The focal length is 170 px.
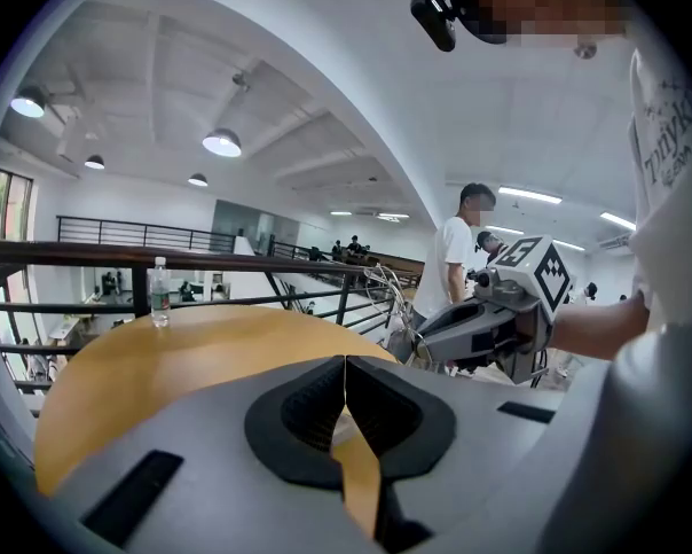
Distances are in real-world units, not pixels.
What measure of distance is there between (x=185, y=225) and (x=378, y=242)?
6126 mm

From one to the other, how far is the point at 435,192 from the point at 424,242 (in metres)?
2.552

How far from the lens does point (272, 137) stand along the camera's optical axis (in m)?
3.169

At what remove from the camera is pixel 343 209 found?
245.42 inches

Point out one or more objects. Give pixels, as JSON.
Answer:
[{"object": "glasses", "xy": [384, 291]}]

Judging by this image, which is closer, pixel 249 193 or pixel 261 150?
pixel 261 150

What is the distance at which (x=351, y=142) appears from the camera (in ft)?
9.771

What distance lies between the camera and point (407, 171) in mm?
1765

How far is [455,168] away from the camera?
308.2cm

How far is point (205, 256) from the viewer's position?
594 mm

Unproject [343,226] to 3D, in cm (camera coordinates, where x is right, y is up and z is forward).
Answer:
(-11.6, 206.9, 690.5)

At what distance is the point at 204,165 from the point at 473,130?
6297mm

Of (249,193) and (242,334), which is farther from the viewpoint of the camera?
(249,193)

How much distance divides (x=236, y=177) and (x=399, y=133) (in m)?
5.061

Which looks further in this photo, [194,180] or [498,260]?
[194,180]

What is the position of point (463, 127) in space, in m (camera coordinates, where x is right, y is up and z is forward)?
(1.940, 2.422, 1.956)

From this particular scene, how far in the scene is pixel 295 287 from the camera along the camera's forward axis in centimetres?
490.3

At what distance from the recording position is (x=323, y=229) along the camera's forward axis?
6802mm
